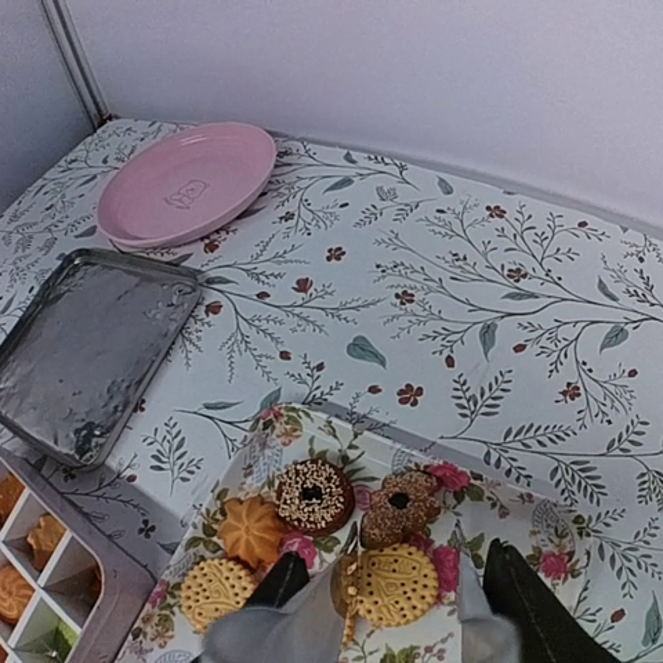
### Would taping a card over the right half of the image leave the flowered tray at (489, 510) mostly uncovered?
no

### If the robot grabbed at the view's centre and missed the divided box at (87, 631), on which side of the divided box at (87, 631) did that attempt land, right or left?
right

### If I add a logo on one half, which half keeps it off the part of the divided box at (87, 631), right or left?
right

